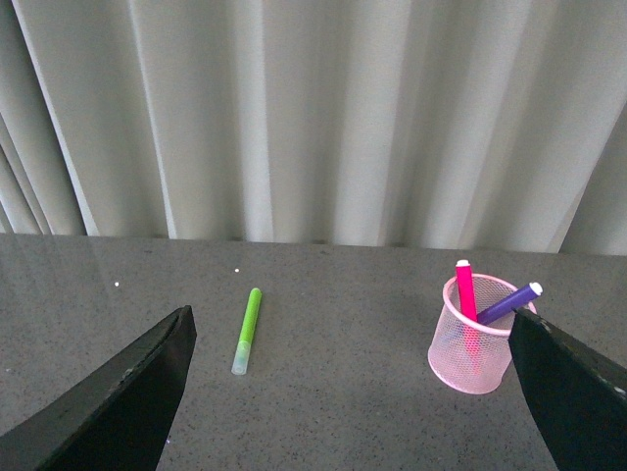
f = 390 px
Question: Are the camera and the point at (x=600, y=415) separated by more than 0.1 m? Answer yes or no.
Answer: No

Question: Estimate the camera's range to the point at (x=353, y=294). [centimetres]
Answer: 55

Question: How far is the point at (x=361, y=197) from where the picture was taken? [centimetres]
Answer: 61

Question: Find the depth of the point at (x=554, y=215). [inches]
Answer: 25

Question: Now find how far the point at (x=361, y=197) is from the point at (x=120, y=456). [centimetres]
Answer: 56

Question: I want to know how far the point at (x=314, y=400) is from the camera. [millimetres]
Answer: 399

